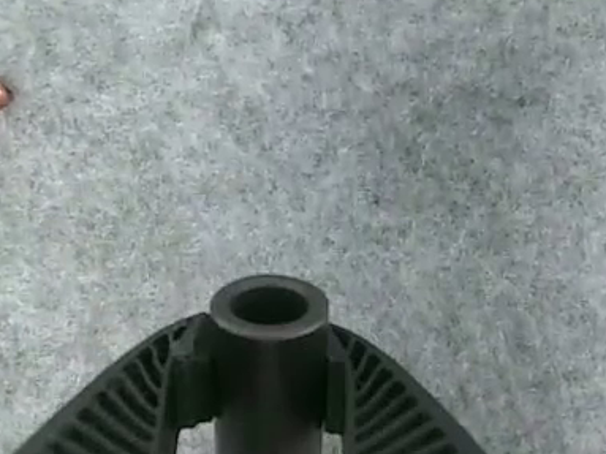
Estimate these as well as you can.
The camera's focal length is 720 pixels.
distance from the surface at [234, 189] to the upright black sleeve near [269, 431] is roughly 11.8 centimeters
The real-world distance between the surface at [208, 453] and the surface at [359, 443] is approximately 13.6 centimeters.
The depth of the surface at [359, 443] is 10.1 centimeters.
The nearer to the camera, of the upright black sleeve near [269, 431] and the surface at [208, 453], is the upright black sleeve near [269, 431].
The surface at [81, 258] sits 23.1 centimeters from the camera.
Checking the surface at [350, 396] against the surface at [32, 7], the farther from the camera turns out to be the surface at [32, 7].
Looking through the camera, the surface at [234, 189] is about 23.1 centimeters away.
